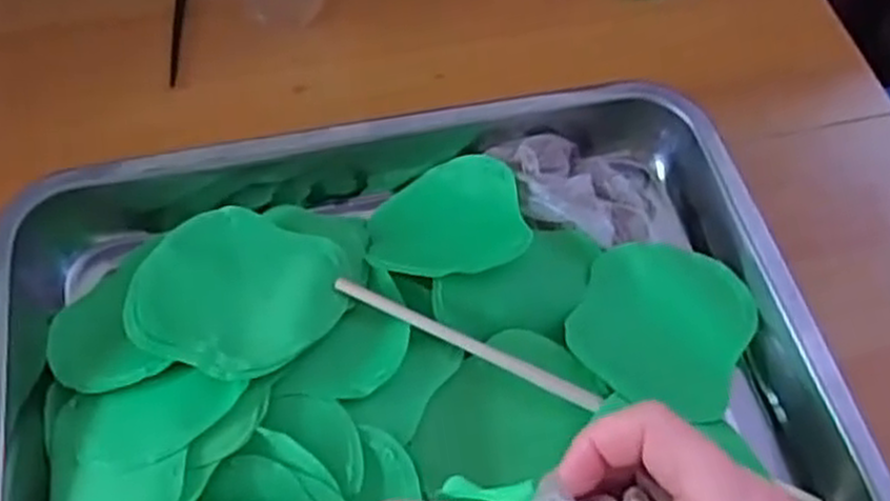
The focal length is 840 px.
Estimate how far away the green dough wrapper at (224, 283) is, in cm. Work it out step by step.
Edge pixels: (147, 257), (332, 328)
Real size ≈ 9.0 cm
Size in the image = √((332 − 147)² + (328 − 257)²) = 198 px
Distance from the camera = focal length × real size ÷ size in the image = 840 × 9.0 ÷ 198 = 38.2 cm
